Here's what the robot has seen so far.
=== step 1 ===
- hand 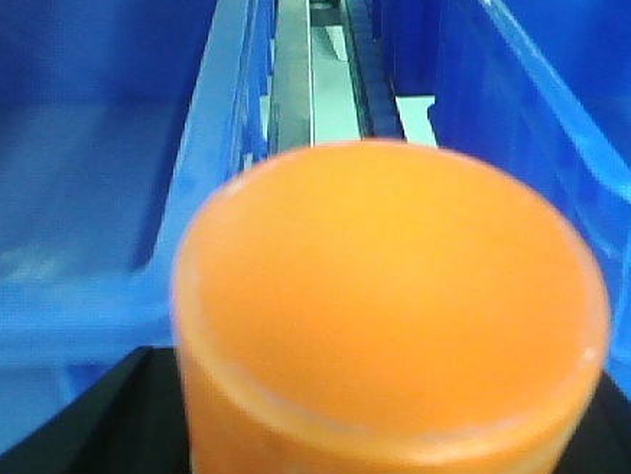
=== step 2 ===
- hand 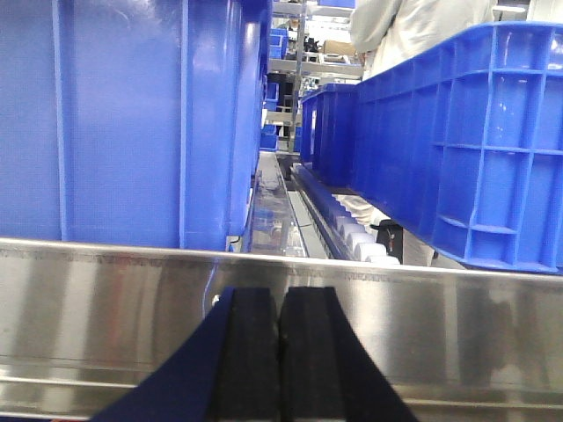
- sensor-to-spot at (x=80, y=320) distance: 0.233 m.
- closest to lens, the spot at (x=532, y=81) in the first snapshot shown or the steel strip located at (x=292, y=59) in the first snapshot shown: The spot at (x=532, y=81) in the first snapshot shown.
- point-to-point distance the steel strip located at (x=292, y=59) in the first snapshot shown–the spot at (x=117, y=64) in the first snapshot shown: 0.181 m.
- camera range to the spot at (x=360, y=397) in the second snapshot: 0.072 m.
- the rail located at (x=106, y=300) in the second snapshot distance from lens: 0.232 m.
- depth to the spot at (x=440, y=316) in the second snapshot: 0.237 m.
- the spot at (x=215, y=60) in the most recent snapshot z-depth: 0.238 m.
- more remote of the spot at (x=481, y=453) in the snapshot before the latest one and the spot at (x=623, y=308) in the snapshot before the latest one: The spot at (x=623, y=308) in the snapshot before the latest one.
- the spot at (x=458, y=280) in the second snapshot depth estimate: 0.235 m.
